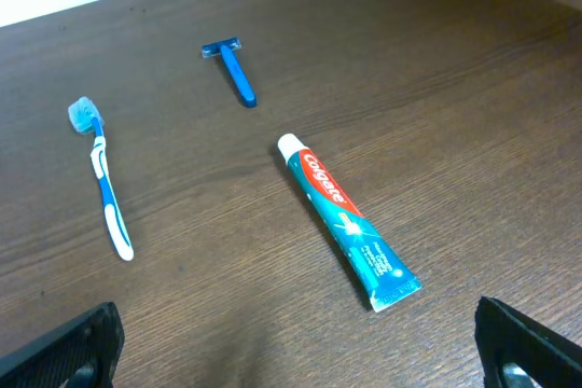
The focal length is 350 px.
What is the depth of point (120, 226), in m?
0.24
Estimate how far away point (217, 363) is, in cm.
19.3
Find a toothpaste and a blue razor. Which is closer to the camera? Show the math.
Toothpaste: at (390, 281), depth ≈ 20.4 cm
Blue razor: at (222, 47), depth ≈ 36.3 cm
Comparison: 20.4 < 36.3
Closer: toothpaste
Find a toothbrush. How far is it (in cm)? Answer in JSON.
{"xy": [83, 113], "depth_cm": 31.5}
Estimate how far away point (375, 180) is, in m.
0.27
